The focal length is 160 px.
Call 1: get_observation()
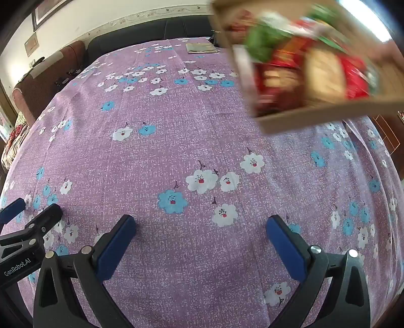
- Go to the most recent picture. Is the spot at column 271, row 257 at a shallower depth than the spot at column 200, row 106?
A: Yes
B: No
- A
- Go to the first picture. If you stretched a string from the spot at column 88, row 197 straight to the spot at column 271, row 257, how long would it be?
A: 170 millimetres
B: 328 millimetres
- A
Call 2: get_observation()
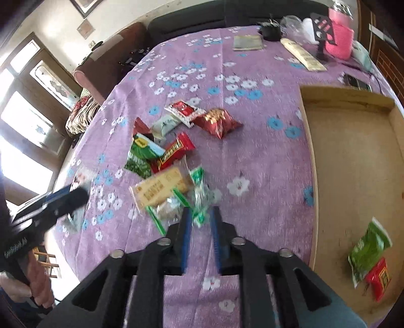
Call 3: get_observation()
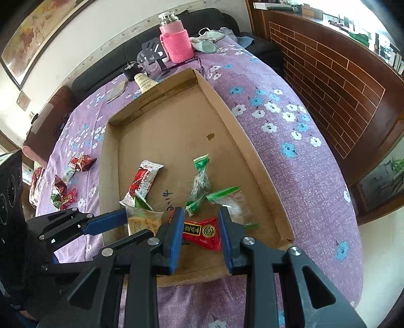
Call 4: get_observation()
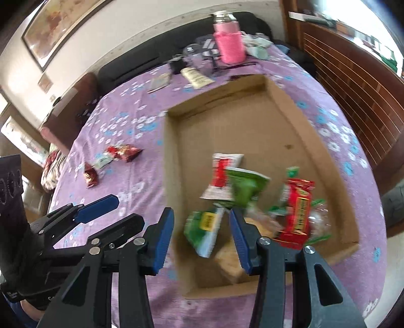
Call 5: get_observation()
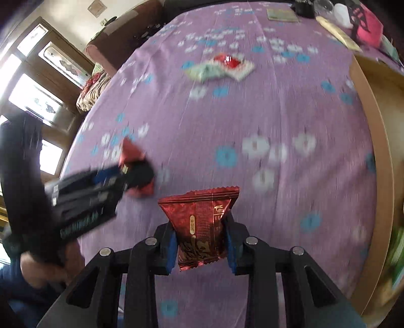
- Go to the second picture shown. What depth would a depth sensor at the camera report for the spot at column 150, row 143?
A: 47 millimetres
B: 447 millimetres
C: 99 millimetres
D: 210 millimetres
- D
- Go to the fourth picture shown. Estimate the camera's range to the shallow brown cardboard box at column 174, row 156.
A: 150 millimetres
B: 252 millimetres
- B
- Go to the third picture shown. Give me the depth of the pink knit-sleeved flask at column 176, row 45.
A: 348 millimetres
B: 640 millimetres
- A
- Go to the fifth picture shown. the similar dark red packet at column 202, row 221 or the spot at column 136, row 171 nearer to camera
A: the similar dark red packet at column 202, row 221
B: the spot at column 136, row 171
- A
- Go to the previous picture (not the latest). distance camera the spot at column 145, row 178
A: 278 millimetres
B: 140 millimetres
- A
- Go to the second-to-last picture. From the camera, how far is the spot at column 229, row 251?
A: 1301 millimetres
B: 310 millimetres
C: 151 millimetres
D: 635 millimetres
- C
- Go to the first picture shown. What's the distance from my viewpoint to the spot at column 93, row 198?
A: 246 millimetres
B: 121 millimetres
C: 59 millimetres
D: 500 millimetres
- B
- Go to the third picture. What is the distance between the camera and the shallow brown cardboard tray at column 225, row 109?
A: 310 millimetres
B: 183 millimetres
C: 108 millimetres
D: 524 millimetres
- B
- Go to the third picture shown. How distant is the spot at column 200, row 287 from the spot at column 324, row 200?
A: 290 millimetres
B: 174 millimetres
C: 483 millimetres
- B
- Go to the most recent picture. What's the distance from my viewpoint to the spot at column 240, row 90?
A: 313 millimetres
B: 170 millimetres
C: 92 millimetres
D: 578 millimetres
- B
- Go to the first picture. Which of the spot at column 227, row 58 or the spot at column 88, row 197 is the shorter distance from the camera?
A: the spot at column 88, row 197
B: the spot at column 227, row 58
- A
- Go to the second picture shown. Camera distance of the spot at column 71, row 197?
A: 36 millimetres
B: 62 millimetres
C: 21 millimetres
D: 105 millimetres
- D
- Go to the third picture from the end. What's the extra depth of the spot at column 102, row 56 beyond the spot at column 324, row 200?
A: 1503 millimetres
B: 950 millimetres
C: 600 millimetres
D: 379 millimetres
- B
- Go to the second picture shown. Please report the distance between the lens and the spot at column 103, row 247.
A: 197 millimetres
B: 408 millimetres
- A
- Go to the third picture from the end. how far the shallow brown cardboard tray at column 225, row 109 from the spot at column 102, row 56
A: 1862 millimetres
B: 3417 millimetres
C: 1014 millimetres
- A
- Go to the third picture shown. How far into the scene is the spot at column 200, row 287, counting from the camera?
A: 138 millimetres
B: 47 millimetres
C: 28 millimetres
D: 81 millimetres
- A
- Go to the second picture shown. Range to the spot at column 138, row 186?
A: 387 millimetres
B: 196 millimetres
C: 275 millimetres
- B
